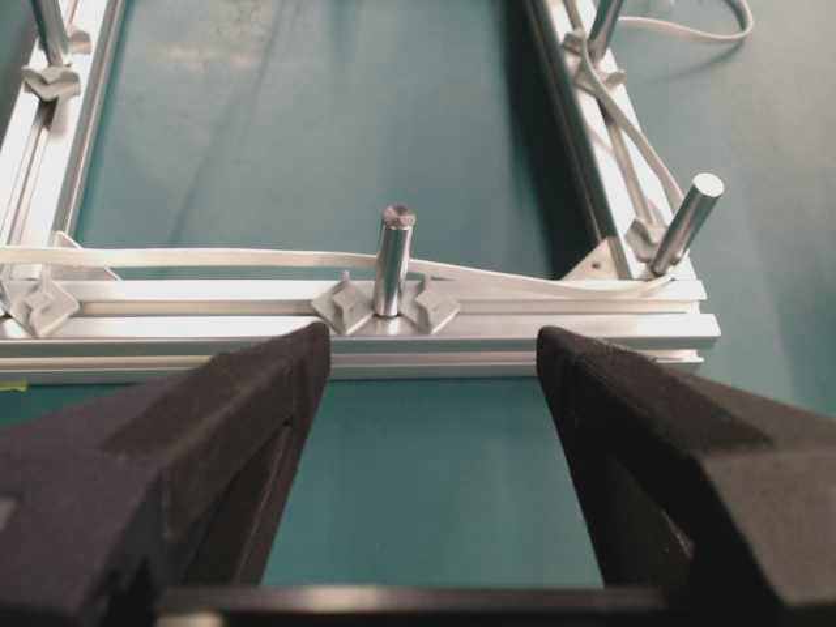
Measured across, the post near <399, 221> comes to 0.012 meters.
